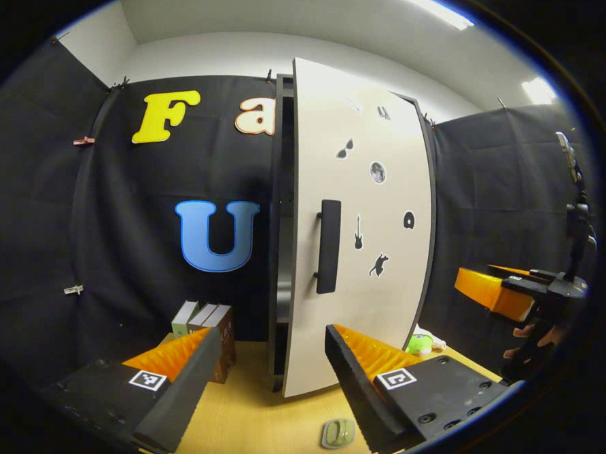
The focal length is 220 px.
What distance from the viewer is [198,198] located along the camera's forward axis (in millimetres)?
761

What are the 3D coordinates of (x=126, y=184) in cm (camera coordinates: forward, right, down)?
(65.4, -71.2, -20.5)

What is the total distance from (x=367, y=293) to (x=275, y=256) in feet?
0.667

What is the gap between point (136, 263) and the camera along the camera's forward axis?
675mm

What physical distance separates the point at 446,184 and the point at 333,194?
1.174 meters

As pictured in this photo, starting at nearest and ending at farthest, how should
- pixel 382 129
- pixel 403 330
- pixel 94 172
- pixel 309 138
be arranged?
1. pixel 309 138
2. pixel 382 129
3. pixel 403 330
4. pixel 94 172

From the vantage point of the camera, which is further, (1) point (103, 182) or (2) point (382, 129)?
(1) point (103, 182)

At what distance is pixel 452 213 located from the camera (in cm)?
108.9

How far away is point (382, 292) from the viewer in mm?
418

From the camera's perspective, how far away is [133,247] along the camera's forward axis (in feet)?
2.196

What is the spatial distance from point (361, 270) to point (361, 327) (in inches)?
5.90

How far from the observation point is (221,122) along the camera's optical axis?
78.9cm

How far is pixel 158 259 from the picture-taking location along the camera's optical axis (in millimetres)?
709

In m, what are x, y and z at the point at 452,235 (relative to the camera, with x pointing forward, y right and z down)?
(1.082, 0.903, 0.058)

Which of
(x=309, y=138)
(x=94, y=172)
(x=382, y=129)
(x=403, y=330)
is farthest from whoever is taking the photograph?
(x=94, y=172)

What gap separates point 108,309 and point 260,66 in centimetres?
156.9

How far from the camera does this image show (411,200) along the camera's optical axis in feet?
1.448

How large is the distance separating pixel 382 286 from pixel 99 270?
1032mm

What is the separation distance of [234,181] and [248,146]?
0.608 ft

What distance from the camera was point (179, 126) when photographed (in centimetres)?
72.4

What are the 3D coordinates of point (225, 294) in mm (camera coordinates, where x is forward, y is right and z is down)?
(793, -305, 313)

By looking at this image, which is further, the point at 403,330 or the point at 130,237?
the point at 130,237

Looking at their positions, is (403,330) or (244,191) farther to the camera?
(244,191)
